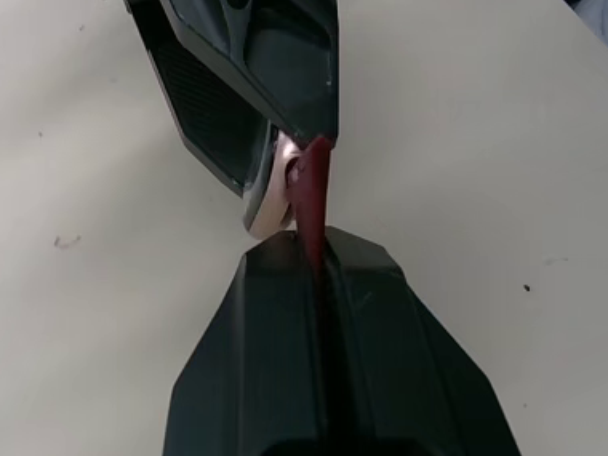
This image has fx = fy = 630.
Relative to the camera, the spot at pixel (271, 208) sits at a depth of 11.5 cm.
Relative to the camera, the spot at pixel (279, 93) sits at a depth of 9.8 cm.
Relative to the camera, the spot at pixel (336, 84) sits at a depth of 10.4 cm.
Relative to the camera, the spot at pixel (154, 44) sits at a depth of 15.1 cm.
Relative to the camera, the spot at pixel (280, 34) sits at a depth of 10.2 cm.
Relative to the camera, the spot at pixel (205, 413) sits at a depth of 6.4 cm.
